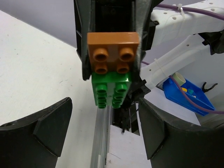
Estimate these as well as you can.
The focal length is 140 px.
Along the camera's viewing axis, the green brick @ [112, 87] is 4.5 inches out.
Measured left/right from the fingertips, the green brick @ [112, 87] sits 0.3 inches to the right.
